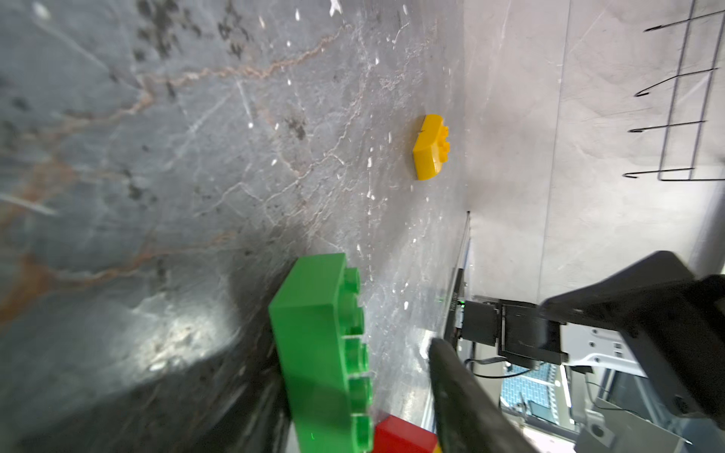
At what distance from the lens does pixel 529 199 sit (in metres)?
0.619

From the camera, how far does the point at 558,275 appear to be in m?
0.687

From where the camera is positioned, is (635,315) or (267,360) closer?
(267,360)

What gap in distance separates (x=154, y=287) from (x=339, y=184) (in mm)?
79

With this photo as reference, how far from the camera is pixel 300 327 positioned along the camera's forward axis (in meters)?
0.074

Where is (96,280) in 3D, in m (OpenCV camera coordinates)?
(-0.051, 0.012, 0.049)

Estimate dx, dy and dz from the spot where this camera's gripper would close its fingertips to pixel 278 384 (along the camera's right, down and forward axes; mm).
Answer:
(-26, -1, -16)

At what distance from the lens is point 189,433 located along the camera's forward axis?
0.064 metres

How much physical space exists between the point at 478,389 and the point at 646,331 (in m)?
0.182

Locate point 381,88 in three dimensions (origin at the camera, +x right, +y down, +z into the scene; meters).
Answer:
(0.013, -0.076, 0.161)

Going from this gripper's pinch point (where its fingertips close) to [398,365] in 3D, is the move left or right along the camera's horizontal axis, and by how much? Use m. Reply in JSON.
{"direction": "right", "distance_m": 0.029}

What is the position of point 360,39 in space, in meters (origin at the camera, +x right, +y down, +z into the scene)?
(0.000, -0.088, 0.135)

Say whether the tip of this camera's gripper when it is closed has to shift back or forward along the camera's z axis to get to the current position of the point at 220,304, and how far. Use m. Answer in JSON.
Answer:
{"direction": "back", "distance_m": 0.025}

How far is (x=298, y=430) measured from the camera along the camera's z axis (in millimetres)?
83

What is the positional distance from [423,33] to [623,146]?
0.546 metres

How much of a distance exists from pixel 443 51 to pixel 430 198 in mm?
183

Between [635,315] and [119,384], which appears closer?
[119,384]

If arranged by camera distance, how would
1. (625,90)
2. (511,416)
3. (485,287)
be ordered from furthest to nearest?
(511,416)
(485,287)
(625,90)

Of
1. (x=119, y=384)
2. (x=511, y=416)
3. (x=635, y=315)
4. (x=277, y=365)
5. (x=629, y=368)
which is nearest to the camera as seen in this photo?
(x=119, y=384)

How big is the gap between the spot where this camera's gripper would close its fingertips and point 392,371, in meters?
0.115

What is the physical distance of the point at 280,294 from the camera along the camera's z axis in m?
0.078

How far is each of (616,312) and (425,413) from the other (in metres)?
0.211

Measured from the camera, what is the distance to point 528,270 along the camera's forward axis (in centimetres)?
71.5

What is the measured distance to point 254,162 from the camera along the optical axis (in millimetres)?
79

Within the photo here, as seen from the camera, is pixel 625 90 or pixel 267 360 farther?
pixel 625 90

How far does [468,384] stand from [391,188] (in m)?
0.125

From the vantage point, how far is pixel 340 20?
0.118m
